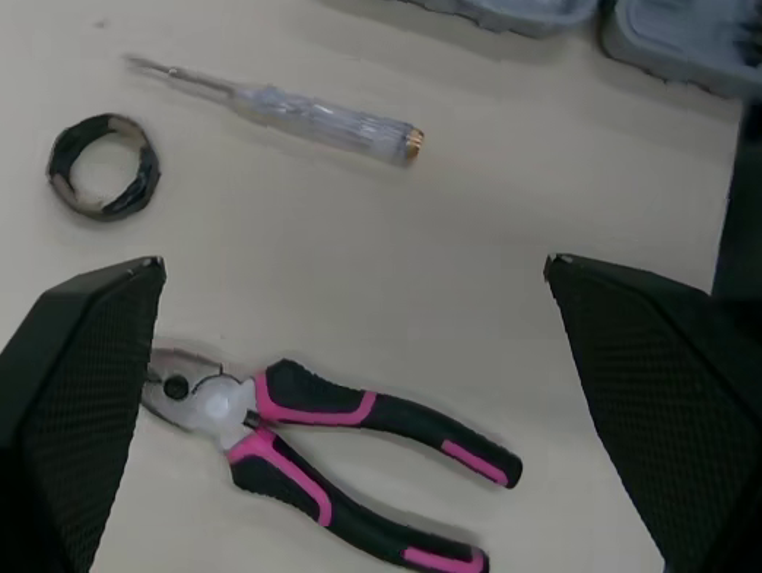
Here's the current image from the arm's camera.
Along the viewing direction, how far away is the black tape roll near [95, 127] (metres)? around 0.242 m
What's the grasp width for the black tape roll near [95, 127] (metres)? around 0.042 m
